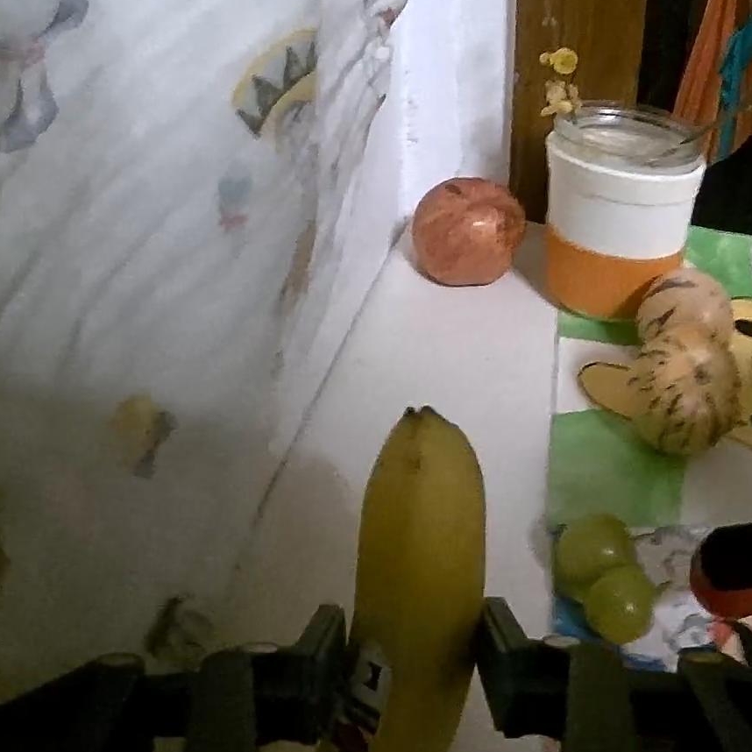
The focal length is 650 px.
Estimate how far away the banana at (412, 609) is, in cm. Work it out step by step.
True size ~ 2.7 cm
Edge pixels: (355, 596), (477, 624)
Size in pixels = sqrt((477 - 355)**2 + (624 - 596)**2) = 125 px
Depth = focal length * true size / size in pixels = 650 * 2.7 / 125 = 14.0 cm
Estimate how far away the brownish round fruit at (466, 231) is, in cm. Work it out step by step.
True size ~ 6.2 cm
Edge pixels: (412, 231), (524, 231)
Size in pixels = 524 - 412 = 112 px
Depth = focal length * true size / size in pixels = 650 * 6.2 / 112 = 36.0 cm
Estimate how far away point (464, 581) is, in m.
0.138
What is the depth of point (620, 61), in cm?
31.1
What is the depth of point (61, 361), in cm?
10.3
